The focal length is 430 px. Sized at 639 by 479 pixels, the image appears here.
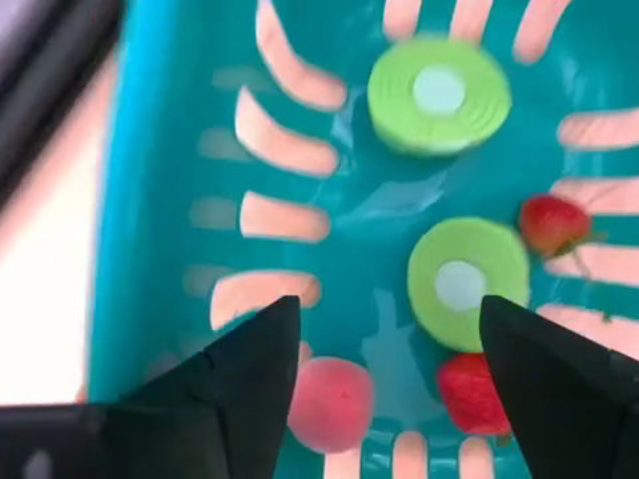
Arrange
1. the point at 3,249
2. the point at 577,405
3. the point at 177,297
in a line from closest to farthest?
the point at 577,405, the point at 177,297, the point at 3,249

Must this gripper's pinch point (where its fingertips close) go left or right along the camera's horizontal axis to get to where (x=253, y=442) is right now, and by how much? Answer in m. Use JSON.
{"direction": "left", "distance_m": 0.030}

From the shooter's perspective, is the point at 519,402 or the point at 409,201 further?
the point at 409,201

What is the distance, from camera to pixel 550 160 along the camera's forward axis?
0.550 feet

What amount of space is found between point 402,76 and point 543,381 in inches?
4.34

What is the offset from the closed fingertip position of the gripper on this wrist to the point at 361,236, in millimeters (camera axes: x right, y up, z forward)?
(-3, 21, 59)

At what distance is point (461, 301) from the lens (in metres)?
0.14

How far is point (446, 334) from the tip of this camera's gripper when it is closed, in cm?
4.7

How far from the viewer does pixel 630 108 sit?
15.1 cm

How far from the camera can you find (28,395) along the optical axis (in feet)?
0.57

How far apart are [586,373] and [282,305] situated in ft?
0.20

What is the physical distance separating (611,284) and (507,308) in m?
0.09

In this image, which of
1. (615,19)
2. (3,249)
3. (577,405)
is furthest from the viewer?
(3,249)

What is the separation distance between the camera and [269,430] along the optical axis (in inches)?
3.20

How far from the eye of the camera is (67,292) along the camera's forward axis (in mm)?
172

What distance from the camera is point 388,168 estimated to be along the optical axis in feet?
0.55

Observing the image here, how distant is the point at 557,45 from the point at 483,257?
3.57 inches

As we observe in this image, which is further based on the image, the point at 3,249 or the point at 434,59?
the point at 3,249

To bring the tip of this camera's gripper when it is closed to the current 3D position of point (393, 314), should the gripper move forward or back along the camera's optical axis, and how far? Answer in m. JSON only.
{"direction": "forward", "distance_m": 0.056}

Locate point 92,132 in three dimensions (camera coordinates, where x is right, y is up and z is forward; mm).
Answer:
(-85, 40, 169)

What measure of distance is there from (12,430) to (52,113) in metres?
0.16

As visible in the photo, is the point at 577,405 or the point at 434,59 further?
the point at 434,59

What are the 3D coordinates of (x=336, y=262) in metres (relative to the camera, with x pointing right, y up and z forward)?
(0.007, -0.009, 0.167)

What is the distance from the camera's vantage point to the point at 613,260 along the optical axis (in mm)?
154

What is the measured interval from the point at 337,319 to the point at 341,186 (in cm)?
5.1

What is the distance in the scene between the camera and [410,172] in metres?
0.17

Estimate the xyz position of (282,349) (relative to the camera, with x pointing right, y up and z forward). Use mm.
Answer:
(-7, -22, 88)
